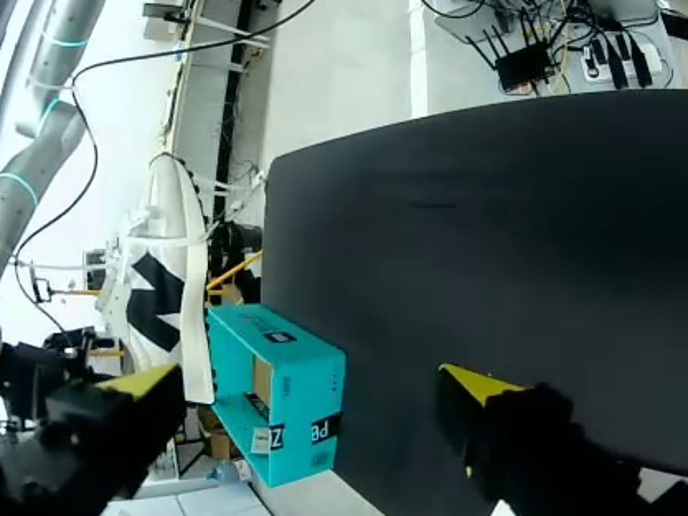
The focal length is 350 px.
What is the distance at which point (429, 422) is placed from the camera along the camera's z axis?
480mm

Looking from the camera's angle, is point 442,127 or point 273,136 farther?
point 273,136

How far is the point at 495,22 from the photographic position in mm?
871

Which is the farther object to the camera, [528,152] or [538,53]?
[538,53]

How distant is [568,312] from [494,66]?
101.3 centimetres

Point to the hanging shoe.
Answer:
(167, 276)

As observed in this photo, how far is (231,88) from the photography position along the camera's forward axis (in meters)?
3.229

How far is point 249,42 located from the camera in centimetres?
266.3

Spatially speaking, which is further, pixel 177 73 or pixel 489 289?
pixel 177 73

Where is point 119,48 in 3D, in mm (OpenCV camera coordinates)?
(-2132, -2065, 2408)

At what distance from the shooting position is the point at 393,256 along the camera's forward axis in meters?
0.552

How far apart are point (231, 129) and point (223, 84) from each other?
0.513 m

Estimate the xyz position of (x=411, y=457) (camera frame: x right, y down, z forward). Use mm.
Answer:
(120, 329, 501)

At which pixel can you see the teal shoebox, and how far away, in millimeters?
[282, 389], 557 millimeters

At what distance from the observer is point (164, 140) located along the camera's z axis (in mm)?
2577

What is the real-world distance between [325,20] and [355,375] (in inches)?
92.77

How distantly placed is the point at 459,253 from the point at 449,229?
0.036m

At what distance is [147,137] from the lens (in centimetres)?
273.2

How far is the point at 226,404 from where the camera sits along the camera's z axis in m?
0.862
